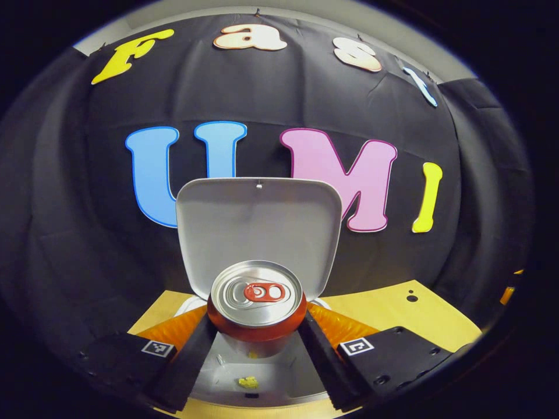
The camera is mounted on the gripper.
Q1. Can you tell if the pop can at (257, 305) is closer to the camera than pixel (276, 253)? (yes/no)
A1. yes

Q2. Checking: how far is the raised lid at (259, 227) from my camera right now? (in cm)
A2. 21.0 centimeters

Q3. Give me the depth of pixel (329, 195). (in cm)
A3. 20.8 centimeters

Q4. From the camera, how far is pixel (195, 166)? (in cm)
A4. 42.1 centimeters

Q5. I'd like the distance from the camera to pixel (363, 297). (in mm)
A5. 614 millimeters

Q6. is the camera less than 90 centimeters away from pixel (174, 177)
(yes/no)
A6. yes

